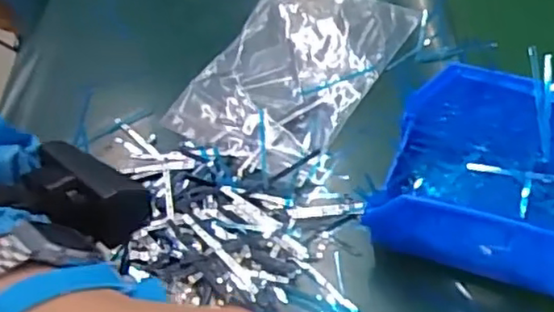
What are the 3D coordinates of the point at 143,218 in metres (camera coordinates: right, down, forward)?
(-0.069, 0.032, 0.334)

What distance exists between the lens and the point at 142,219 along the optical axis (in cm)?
33.4

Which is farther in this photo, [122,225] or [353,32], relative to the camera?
[353,32]

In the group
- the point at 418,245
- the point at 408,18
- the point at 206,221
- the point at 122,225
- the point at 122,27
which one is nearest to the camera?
the point at 122,225

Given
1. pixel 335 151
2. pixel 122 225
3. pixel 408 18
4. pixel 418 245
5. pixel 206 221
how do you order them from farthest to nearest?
pixel 408 18, pixel 335 151, pixel 206 221, pixel 418 245, pixel 122 225

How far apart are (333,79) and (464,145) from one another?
119 mm

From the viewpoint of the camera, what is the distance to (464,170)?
0.396 m

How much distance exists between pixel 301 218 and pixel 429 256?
3.28 inches

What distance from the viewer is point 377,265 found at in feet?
1.274

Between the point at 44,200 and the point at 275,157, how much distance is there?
0.536ft

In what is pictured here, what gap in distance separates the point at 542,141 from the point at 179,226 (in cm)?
22.7

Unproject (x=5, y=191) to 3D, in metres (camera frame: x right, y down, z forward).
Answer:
(-0.133, 0.017, 0.322)

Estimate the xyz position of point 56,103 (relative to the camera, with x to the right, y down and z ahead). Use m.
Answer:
(-0.190, -0.046, 0.563)

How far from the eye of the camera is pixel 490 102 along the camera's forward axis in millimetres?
387

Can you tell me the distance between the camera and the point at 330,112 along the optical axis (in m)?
0.460

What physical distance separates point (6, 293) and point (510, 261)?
0.249 meters

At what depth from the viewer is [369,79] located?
462 millimetres

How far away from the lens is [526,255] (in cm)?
33.3

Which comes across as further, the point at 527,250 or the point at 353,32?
the point at 353,32

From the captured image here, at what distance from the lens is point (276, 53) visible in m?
0.505

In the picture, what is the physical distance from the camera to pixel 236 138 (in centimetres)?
45.0

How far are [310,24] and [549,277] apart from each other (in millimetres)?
259

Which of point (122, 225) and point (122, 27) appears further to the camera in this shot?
point (122, 27)
